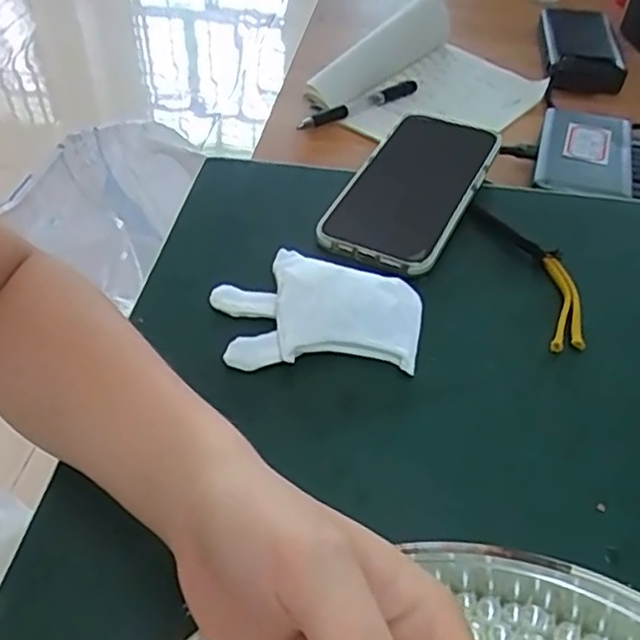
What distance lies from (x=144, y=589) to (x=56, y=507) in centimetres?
5.5

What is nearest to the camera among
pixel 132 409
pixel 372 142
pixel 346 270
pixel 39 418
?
pixel 132 409

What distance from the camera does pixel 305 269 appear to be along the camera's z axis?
0.402 meters

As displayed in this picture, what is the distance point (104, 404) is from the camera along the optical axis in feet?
0.924

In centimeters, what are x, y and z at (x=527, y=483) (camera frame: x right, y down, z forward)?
(10.3, 8.1, 33.4)

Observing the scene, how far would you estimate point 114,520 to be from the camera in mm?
310

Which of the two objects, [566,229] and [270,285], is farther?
[566,229]

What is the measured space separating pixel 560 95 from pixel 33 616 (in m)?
0.612

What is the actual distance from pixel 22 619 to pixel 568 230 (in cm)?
39.1

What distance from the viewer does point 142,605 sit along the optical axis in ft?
0.978

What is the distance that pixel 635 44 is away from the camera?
0.725 meters

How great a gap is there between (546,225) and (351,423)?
0.205m

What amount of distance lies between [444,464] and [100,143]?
55.8 centimetres

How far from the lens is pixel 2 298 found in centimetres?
33.1

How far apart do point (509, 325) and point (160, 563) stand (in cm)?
23.8

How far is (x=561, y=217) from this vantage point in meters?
0.468

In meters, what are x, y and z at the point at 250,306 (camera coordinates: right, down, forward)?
(-0.041, -0.008, 0.395)

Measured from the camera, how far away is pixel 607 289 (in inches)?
16.83

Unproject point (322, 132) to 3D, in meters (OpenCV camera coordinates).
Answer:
(0.002, -0.166, 0.591)

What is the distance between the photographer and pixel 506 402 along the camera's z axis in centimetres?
36.6

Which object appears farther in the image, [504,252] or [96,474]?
[504,252]

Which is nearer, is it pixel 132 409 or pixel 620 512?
pixel 132 409

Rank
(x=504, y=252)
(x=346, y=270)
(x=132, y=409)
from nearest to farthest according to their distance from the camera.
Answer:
(x=132, y=409), (x=346, y=270), (x=504, y=252)
